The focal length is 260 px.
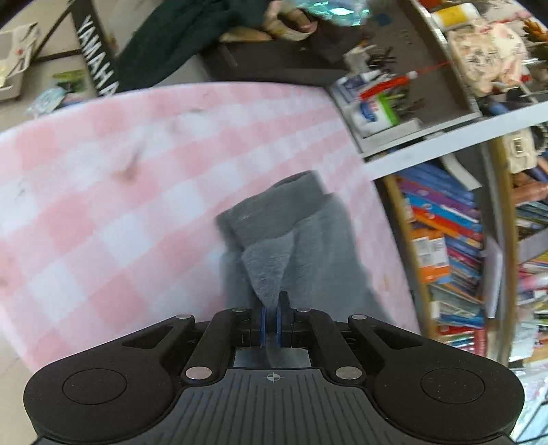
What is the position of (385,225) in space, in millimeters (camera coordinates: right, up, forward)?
(245, 25, 529)

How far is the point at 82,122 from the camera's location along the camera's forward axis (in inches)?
4.45

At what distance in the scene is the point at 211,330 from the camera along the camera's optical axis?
83 millimetres

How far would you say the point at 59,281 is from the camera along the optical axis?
0.306 feet

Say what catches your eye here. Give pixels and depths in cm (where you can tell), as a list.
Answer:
- pink checked blanket [102,205]: 12.1 cm
- grey fleece garment [308,246]
- bookshelf [445,240]: 57.6 cm
- black sign [97,65]: 46.6 cm

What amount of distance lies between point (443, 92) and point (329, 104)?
434 mm

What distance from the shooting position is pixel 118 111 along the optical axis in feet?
0.440

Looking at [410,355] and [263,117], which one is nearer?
[410,355]

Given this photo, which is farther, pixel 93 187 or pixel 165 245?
pixel 165 245

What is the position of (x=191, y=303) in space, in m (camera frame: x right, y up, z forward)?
(-0.053, -0.043, 0.153)

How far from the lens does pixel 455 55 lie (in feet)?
1.021

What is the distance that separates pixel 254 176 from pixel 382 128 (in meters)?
0.439

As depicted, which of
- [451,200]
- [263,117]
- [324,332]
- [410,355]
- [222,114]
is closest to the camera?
[410,355]

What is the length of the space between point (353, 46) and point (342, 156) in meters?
0.209

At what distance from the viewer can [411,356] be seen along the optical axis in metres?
0.062

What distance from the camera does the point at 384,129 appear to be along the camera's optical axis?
1.712 feet

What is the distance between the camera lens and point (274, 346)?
12.5cm

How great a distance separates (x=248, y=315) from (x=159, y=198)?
9.7cm
